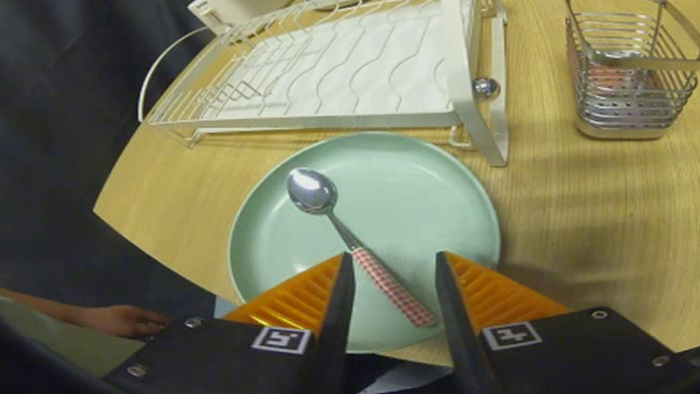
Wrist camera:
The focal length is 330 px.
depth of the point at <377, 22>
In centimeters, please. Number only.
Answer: 39.6
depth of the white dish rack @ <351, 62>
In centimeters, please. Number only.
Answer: 38.9
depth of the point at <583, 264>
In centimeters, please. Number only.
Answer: 17.5
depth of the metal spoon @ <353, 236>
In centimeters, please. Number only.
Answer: 25.8
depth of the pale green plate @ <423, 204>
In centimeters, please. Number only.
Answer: 24.2
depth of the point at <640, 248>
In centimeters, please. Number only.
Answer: 15.6
